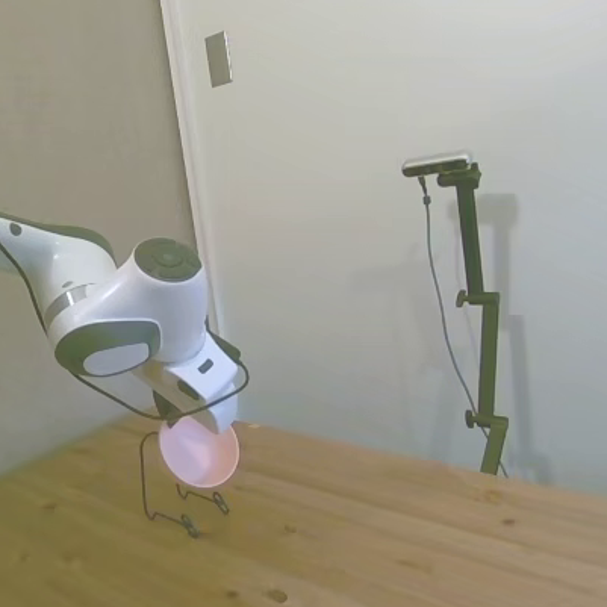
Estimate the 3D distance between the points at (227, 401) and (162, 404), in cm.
14.2
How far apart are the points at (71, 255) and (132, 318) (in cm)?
10.7
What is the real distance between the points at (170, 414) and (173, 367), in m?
0.163
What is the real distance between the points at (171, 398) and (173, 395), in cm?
1.0
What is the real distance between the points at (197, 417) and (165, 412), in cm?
9.3
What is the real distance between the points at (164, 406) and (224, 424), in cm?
12.3
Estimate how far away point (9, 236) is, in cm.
60.6
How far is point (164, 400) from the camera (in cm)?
82.6
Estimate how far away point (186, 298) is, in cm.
61.9
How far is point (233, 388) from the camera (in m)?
0.741
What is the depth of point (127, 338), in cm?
60.8
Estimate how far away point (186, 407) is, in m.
0.776
